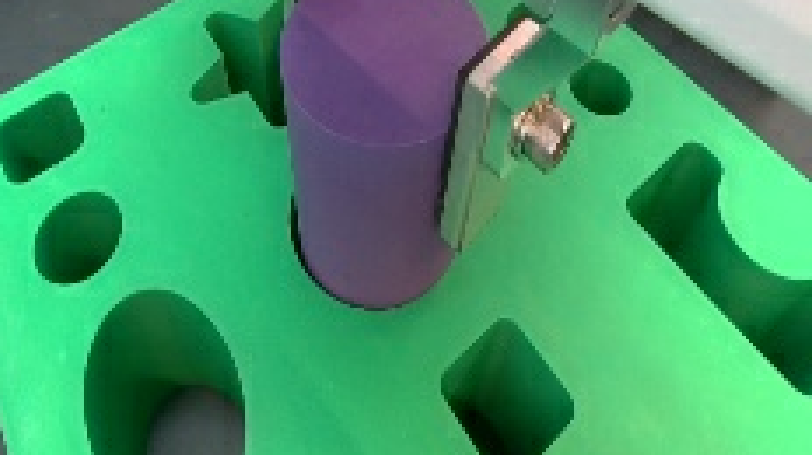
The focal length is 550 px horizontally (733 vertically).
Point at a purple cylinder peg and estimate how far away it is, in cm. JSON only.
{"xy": [376, 57], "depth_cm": 12.7}
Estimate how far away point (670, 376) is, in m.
0.15
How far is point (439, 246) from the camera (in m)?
0.14
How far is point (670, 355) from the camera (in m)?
0.15
